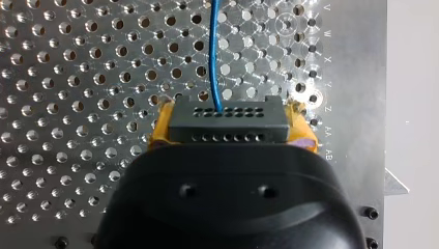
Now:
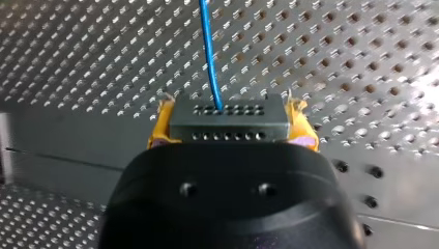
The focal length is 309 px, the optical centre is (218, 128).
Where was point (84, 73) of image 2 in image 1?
out of view
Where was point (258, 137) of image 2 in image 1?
moved
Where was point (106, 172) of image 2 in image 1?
out of view
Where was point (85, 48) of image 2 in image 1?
out of view
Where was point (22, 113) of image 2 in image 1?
out of view
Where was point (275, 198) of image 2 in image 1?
on the gripper
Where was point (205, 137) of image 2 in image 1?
moved
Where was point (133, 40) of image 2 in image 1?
out of view
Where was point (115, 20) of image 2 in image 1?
out of view
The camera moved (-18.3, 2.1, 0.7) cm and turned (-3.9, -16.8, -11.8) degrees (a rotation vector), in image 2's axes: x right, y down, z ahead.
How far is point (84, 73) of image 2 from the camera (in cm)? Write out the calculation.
Same point in image 1: out of view, so can't triangulate
Depth by eye ≈ 35.1 cm
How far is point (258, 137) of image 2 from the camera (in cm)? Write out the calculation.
Same point in image 1: it moved, so can't triangulate
Depth by eye ≈ 11.3 cm
